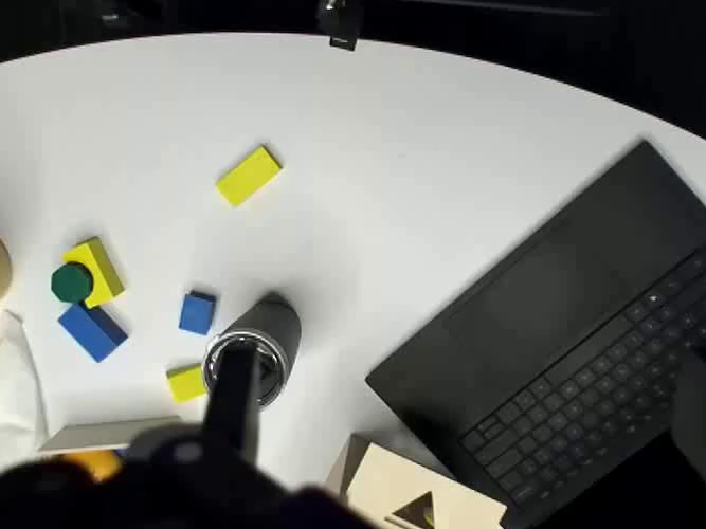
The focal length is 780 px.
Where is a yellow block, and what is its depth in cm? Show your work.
Position in the image: (249, 178)
Opposite edges: (223, 197), (273, 155)
Size in pixels = √((273 - 223)² + (197 - 155)²) = 65 px
True size ≈ 6.3 cm
Distance = focal length · true size / size in pixels = 780 · 6.3 / 65 = 75.6 cm
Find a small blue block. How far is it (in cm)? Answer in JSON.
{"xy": [196, 312], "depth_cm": 77.1}
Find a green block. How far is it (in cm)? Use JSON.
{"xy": [70, 281], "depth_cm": 76.0}
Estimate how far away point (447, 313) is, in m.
0.753
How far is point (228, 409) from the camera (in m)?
0.131
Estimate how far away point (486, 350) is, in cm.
75.6
